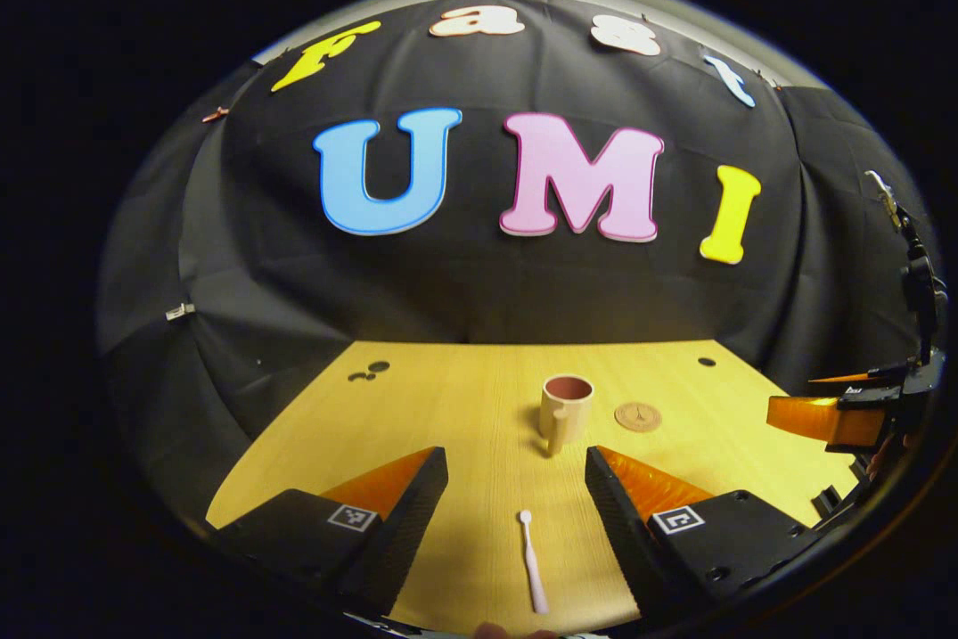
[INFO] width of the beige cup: 7 cm
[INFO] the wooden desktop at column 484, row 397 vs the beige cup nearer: the beige cup
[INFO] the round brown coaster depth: 47 cm
